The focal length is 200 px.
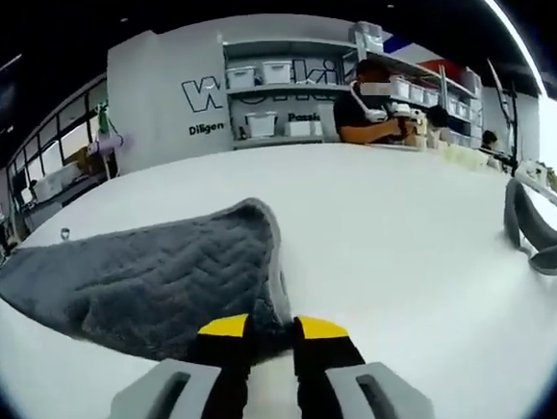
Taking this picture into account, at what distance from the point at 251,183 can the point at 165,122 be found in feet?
8.165

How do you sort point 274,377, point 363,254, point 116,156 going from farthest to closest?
point 116,156, point 363,254, point 274,377

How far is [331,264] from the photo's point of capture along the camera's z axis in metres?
0.175

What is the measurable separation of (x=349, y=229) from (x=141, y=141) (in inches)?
112.10

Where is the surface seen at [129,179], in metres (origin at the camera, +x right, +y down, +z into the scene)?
(-0.655, -0.142, 0.716)

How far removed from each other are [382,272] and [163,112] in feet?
9.304

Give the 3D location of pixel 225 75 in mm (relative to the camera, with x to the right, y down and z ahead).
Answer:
(-524, -1373, 1696)

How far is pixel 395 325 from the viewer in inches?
4.21

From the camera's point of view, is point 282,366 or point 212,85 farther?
point 212,85

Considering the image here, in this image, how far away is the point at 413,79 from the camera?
2338 millimetres

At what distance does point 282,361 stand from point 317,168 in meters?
0.461

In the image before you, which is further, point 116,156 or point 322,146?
point 116,156

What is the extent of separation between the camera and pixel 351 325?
0.378 feet

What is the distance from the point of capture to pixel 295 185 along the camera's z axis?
1.259ft

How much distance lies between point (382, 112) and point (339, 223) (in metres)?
1.110

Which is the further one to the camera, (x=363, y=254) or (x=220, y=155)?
(x=220, y=155)

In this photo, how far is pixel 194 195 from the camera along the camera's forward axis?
0.383 metres

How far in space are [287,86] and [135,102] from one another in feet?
6.492

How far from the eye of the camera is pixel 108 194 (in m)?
0.541

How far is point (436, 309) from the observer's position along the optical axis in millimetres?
108

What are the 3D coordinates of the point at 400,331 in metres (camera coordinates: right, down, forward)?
(0.084, 0.081, 0.101)

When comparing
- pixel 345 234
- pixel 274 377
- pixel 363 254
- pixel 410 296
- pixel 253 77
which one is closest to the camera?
pixel 274 377

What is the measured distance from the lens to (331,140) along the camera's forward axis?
54.73 inches
